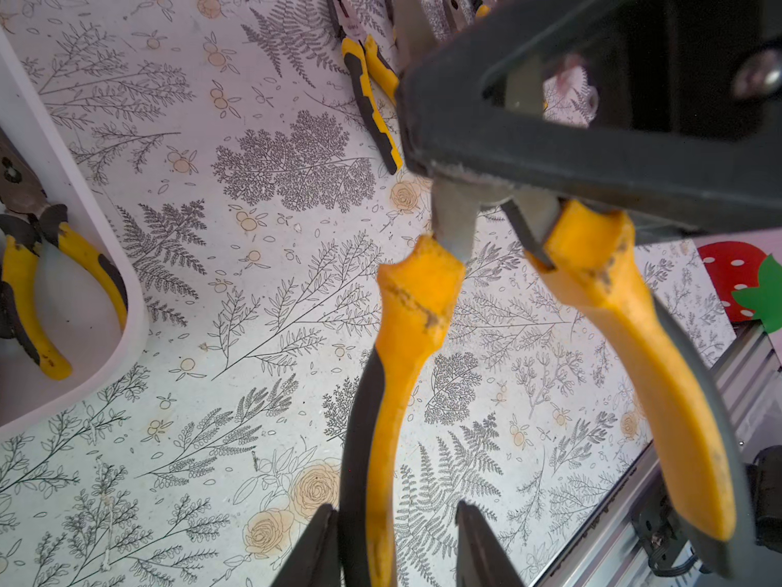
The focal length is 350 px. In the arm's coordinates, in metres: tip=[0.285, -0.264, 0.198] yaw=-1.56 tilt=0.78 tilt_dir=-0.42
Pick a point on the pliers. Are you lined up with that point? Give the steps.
Pliers: pixel (419, 321)
Spot straight below the gripper: (318, 446)
Error right in the image ≈ -0.011 m (measured in the arm's xy plane; from this camera angle, the point appears right of the landing spot)
Error up in the image ≈ 0.044 m
Image right, in the arm's axes = (cos(yaw), sin(yaw)) = (cos(-1.56), sin(-1.56)) = (0.011, -1.000)
Image up, in the arm's axes = (-sin(yaw), cos(yaw)) = (1.000, 0.011)
Move = error right × image right + error up × image up = -0.011 × (0.011, -1.000) + 0.044 × (1.000, 0.011) = (0.044, 0.011) m
Target = tip + move = (0.285, -0.264) + (0.044, 0.011) = (0.329, -0.253) m
Length of the move = √(0.044² + 0.011²) = 0.045 m
Lined up (within 0.02 m)? 0.045 ≥ 0.02, so no
